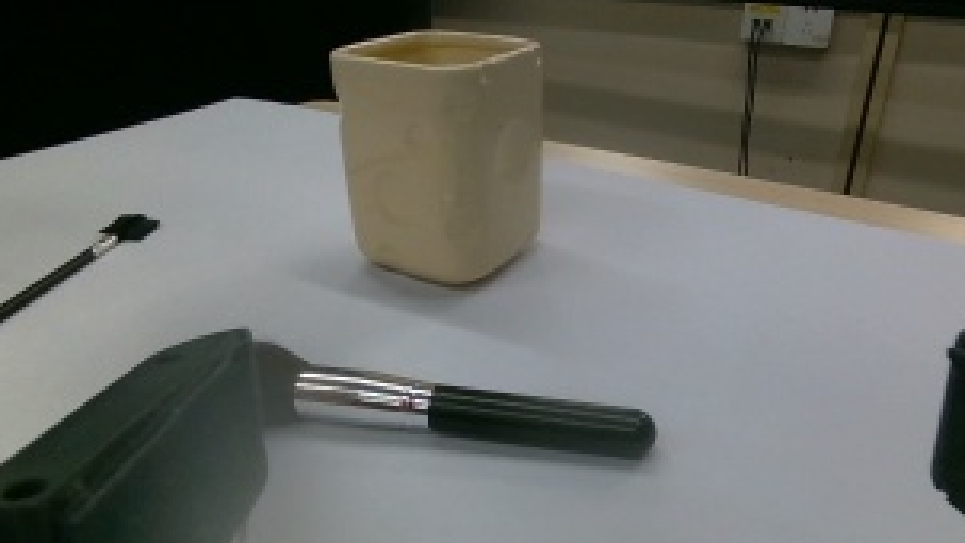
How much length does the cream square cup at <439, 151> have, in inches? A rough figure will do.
5 in

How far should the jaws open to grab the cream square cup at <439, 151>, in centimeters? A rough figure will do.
10 cm

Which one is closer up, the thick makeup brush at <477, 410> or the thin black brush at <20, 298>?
the thick makeup brush

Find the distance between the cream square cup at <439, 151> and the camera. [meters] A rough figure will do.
0.31 m

